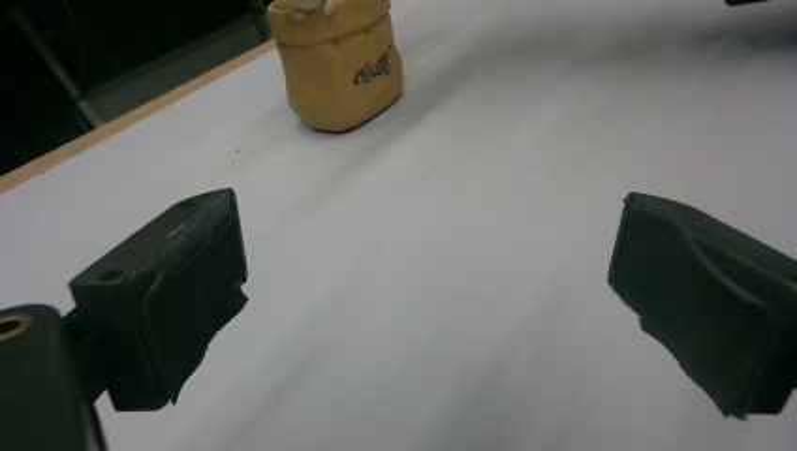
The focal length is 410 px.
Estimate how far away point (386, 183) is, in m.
0.231
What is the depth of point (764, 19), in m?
0.288
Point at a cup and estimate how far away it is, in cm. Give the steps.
Location: (335, 70)
Opposite edges: (285, 70), (395, 50)
Apparent span = sqrt((395 - 285)^2 + (70 - 50)^2) = 112 px
Actual span: about 7.5 cm
Distance = focal length * actual span / apparent span = 410 * 7.5 / 112 = 27.5 cm
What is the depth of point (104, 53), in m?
1.406
